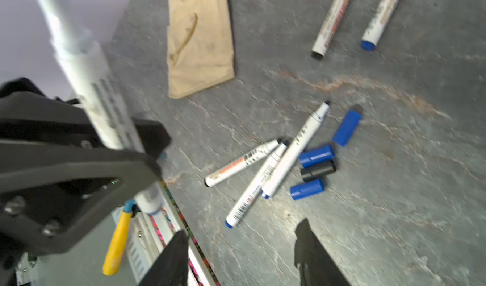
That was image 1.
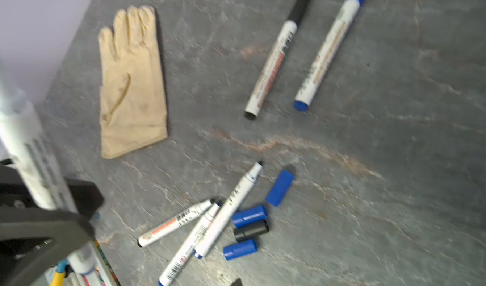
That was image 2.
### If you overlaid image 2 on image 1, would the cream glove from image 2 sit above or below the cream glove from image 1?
below

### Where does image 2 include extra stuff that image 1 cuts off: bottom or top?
top

